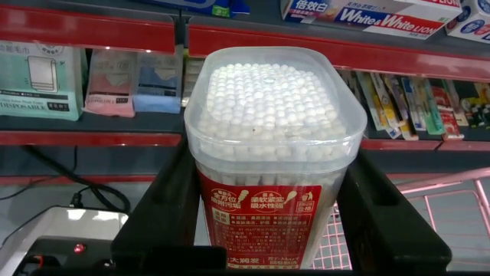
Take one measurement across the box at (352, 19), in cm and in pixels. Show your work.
True size ~ 23.0 cm
Opposite edges: (284, 19), (452, 19)
Size in the image = 452 - 284 = 168 px
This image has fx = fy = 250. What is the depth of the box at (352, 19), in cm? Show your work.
Distance = focal length * true size / size in the image = 250 * 23.0 / 168 = 34.2 cm
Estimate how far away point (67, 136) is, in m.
0.644
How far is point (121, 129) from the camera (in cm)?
66.5
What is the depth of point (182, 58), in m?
0.719
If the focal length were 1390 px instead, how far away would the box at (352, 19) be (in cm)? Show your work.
Distance = focal length * true size / size in the image = 1390 * 23.0 / 168 = 190.3 cm
